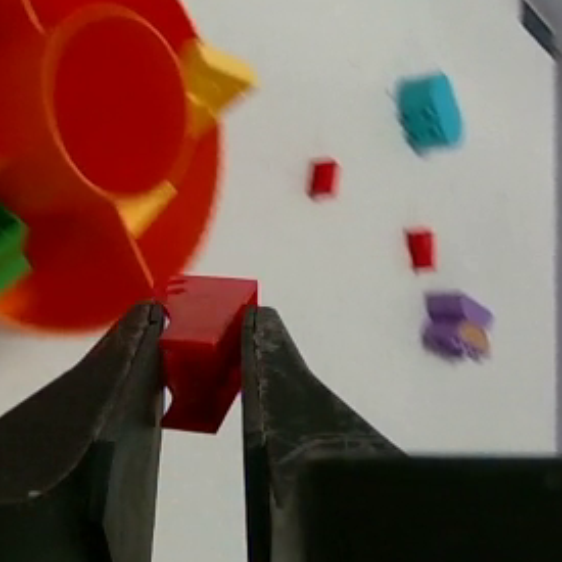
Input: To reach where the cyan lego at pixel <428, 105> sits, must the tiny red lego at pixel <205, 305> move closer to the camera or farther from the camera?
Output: farther
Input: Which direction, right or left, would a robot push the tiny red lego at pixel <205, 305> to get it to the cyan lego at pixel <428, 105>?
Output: right
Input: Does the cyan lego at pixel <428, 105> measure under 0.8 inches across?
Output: nope
